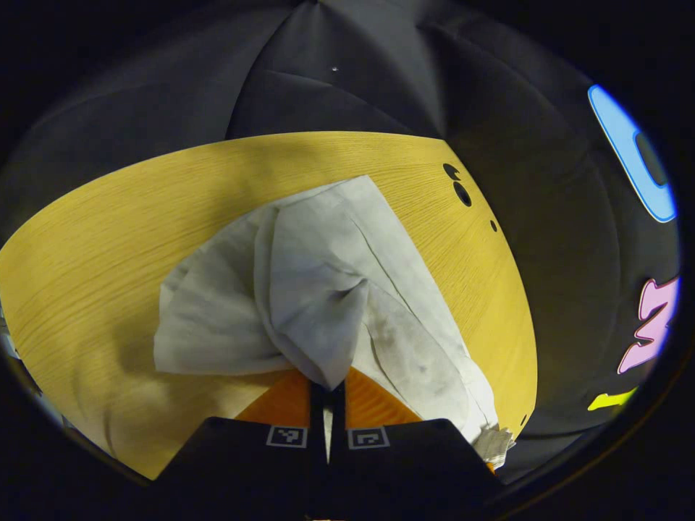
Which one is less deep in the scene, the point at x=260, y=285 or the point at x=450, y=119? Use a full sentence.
In this photo, of the point at x=260, y=285 and the point at x=450, y=119, the one closer to the camera is the point at x=260, y=285.
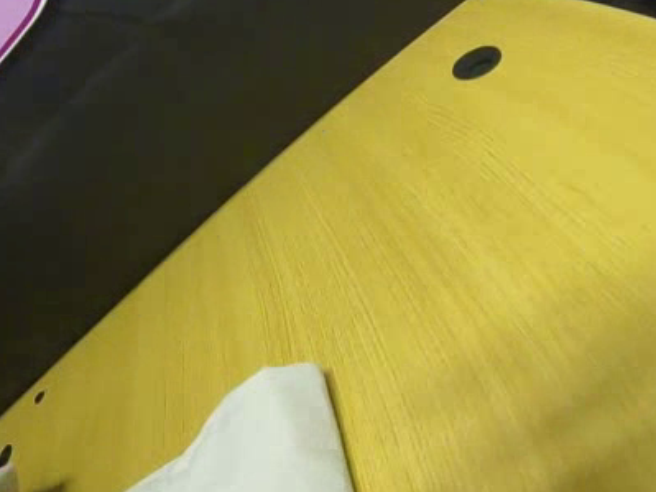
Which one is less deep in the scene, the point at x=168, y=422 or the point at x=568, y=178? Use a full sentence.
In this photo, of the point at x=168, y=422 and the point at x=568, y=178, the one closer to the camera is the point at x=568, y=178.
